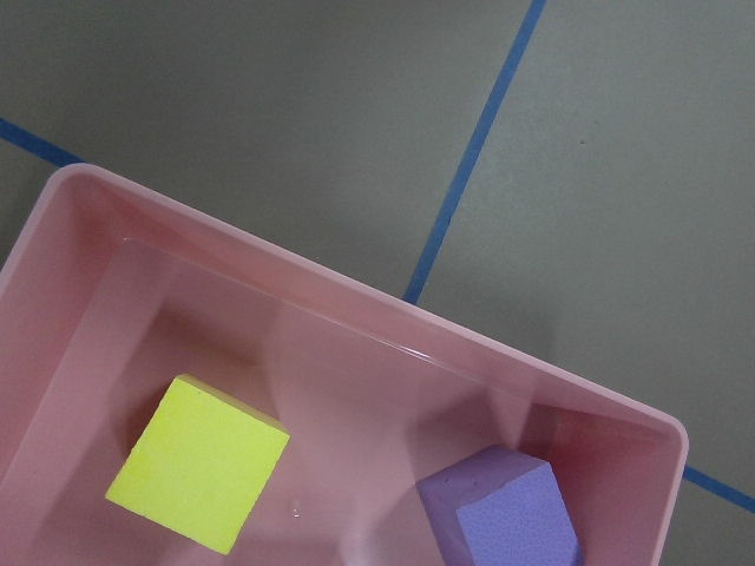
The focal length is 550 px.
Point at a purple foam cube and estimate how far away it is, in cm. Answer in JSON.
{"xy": [493, 506], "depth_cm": 29.6}
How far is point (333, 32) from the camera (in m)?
0.36
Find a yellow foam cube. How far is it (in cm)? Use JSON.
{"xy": [197, 468], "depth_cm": 25.8}
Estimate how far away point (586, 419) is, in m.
0.34
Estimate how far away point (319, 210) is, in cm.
34.9
